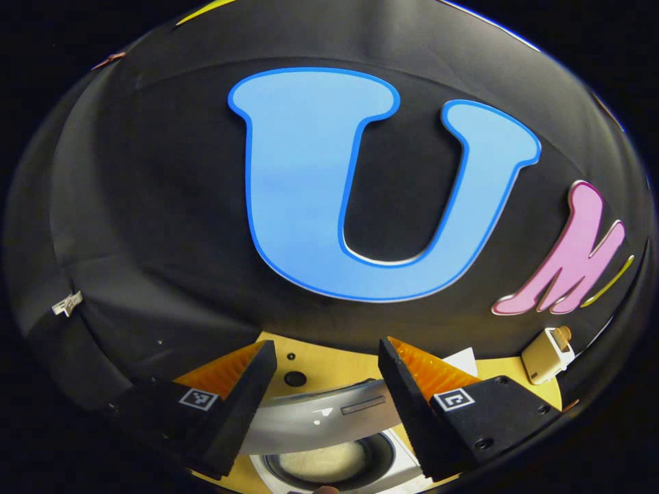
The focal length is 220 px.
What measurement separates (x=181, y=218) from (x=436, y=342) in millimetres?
573

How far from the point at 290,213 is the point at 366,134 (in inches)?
5.16

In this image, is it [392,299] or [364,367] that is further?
[364,367]

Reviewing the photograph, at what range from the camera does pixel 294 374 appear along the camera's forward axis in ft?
1.55

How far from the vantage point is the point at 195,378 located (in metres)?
0.08

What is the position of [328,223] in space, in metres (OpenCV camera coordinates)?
(-0.001, -0.031, 0.255)

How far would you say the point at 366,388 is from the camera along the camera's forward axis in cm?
13.3

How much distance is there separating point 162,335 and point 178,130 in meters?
0.57

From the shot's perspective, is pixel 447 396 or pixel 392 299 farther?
pixel 392 299

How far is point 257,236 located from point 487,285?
0.35 metres

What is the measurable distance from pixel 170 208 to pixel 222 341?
46.2cm

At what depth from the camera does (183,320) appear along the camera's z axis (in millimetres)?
445

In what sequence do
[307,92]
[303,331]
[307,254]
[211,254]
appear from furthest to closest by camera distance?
[303,331] > [211,254] > [307,254] > [307,92]

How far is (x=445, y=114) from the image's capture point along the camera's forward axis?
0.518 ft

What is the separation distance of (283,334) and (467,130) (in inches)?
23.97

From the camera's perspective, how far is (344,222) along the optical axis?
25.3 centimetres

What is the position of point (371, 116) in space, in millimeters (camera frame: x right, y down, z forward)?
(40, -144, 177)

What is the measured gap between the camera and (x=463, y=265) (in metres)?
0.26

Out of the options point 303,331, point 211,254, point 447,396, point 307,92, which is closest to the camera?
point 447,396

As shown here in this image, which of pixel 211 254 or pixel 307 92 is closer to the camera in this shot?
pixel 307 92

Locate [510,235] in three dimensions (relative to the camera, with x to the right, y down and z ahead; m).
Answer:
(0.243, -0.020, 0.223)

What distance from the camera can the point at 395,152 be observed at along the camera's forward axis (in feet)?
0.65

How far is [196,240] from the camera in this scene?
0.30 m
